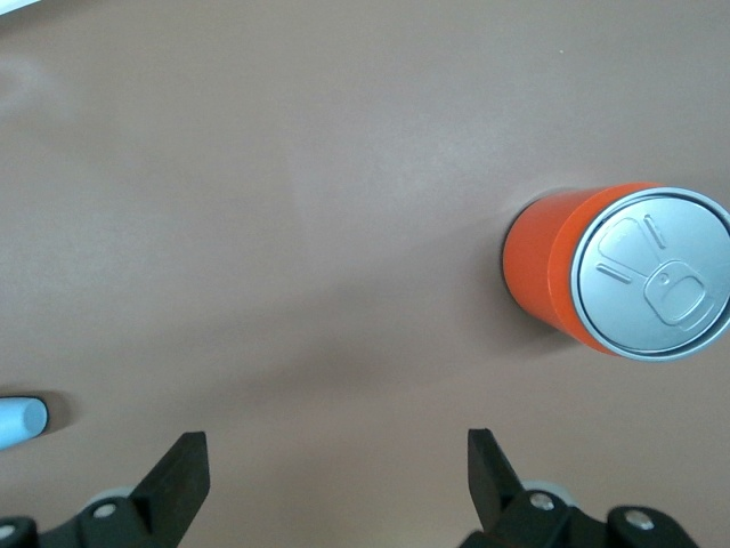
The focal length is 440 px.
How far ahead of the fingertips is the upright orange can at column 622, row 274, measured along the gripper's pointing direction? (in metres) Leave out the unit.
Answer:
0.253
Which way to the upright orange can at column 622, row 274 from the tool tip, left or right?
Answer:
right
